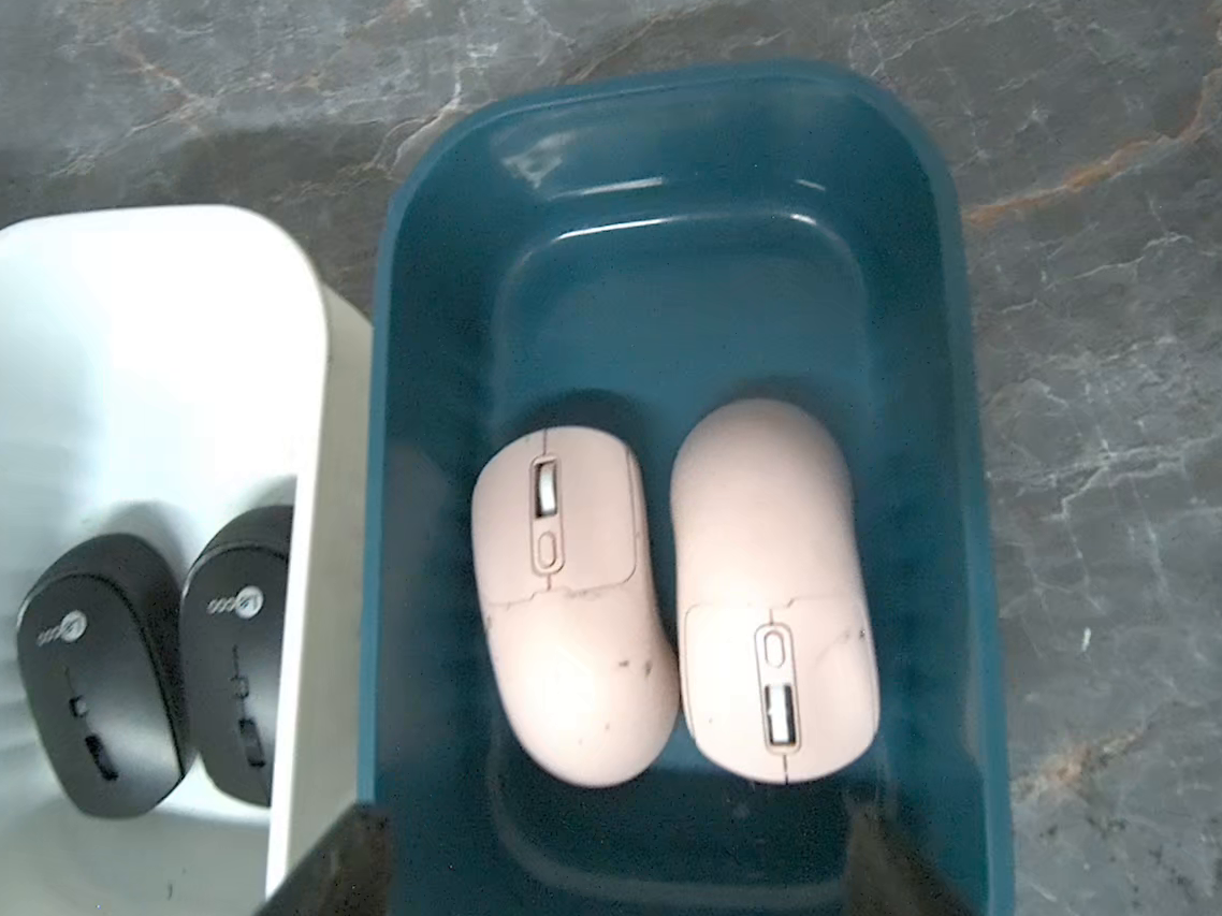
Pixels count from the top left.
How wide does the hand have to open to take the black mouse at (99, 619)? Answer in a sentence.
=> It measures about 5.4 cm.
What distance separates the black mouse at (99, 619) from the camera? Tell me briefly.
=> About 26.0 cm from the camera.
